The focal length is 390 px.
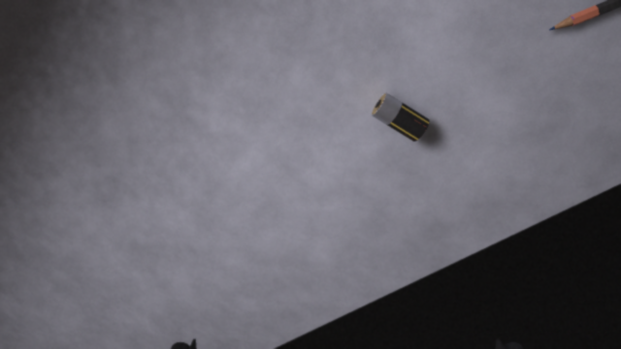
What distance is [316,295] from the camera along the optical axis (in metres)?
0.553

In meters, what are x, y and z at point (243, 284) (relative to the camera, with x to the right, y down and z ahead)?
(-0.098, 0.161, 0.568)

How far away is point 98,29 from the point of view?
1.312 ft

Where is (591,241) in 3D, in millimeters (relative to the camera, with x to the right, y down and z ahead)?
(837, 201, 1160)

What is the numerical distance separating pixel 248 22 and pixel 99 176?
295 millimetres

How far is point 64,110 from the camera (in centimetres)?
46.1

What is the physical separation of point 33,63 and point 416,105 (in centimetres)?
42.1

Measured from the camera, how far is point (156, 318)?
652 millimetres

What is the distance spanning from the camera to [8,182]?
0.543 m

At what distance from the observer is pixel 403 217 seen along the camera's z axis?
456 mm

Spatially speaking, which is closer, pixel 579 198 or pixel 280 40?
pixel 280 40

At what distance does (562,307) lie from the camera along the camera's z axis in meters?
1.313

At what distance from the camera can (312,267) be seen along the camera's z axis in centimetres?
52.5

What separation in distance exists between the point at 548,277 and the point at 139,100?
1.332 meters

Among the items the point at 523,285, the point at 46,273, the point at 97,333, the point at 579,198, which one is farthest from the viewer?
the point at 523,285

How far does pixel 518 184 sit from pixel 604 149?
0.263 feet

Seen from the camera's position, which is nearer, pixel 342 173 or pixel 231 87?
pixel 231 87

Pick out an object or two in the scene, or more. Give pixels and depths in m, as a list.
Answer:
- battery [400, 117]: 0.366 m
